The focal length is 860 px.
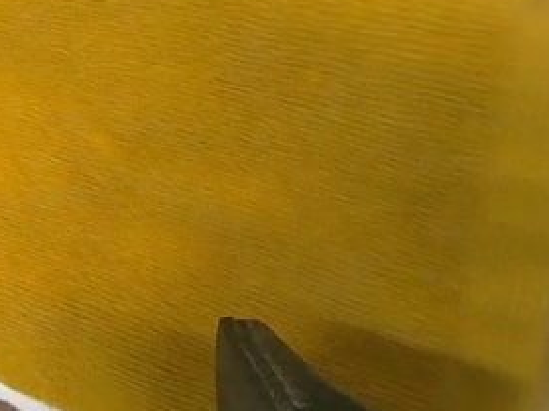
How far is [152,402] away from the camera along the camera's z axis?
180mm

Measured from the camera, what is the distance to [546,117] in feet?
0.49

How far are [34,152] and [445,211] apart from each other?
9.1 cm

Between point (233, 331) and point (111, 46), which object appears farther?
point (111, 46)

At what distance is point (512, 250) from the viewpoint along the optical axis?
152 millimetres

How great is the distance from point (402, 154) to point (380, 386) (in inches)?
1.70

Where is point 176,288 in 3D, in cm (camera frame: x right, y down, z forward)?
(-2.1, 1.7, 17.6)

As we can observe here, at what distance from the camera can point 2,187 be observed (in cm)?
19.2

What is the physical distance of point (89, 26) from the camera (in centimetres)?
18.0

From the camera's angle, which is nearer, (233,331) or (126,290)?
(233,331)

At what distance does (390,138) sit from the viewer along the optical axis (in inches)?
6.23

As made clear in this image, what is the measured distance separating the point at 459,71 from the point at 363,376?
58 millimetres

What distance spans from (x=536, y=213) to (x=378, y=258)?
0.092ft

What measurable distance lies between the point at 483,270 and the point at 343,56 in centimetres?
4.5

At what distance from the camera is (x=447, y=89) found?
0.502ft

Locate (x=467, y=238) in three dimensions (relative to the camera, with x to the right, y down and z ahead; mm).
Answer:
(32, 6, 155)

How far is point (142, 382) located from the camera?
0.18 metres

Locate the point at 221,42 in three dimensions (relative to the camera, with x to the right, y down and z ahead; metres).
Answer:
(-0.011, -0.032, 0.169)

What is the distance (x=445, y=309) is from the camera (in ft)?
0.52
